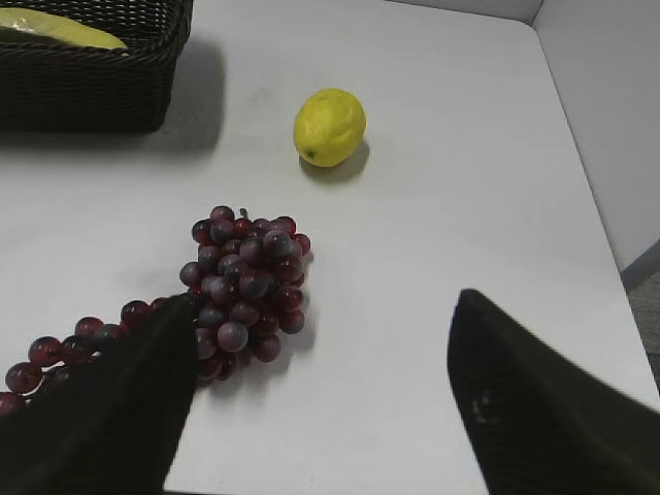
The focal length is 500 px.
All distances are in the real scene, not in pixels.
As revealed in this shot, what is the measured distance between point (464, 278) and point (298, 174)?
0.169 meters

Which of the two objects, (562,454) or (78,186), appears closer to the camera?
(562,454)

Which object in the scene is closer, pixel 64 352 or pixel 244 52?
pixel 64 352

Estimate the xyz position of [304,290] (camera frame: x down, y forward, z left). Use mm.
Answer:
(47, 383, 21)

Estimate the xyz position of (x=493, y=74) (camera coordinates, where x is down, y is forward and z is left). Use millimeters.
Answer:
(-176, 582, -184)

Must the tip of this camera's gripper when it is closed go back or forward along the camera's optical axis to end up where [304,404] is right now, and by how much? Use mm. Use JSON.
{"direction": "forward", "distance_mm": 211}

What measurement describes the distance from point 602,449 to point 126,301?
34.8 centimetres

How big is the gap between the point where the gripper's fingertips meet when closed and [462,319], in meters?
0.032

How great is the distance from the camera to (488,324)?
101mm

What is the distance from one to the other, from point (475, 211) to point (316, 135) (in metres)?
0.158

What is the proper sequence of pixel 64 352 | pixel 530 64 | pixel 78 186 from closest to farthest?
pixel 64 352, pixel 78 186, pixel 530 64

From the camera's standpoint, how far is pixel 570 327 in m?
0.392

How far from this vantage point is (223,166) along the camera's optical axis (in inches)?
17.60

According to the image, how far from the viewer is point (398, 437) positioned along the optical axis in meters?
0.326

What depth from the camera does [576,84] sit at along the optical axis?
1.779 feet

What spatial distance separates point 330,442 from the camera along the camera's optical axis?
1.048ft

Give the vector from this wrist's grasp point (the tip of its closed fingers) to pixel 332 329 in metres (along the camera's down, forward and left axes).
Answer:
(0.048, 0.245, -0.001)

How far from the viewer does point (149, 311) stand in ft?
1.040

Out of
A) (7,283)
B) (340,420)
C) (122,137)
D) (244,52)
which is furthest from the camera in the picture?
(244,52)

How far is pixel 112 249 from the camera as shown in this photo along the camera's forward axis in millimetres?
384

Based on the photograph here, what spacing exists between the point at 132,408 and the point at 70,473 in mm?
21

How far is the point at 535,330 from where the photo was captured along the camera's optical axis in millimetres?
387

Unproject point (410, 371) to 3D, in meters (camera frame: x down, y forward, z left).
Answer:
(0.100, 0.354, -0.055)

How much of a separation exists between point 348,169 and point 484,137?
0.153m

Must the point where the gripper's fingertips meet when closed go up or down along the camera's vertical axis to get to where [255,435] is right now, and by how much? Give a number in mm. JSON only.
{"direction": "down", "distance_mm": 103}

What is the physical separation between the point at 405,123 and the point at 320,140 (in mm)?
131

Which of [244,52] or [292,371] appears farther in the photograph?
[244,52]
